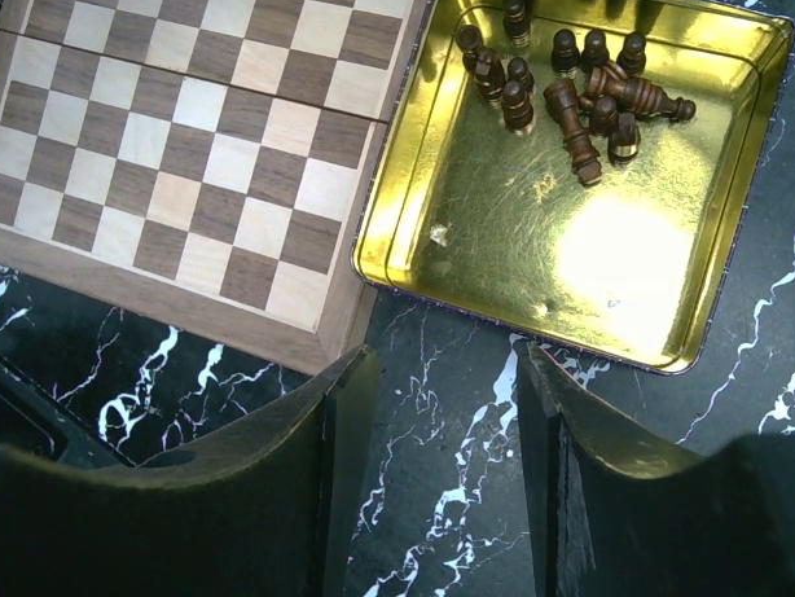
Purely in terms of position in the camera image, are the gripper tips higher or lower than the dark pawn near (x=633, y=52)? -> Lower.
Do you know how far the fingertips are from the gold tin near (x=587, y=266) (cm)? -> Approx. 17.2 cm.
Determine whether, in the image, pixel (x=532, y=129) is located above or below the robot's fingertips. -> Above.
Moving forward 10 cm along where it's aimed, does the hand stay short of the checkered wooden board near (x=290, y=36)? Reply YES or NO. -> YES.
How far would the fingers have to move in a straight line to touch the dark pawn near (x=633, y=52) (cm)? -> Approx. 21.3 cm.
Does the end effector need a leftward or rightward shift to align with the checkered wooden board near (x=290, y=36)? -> Left.
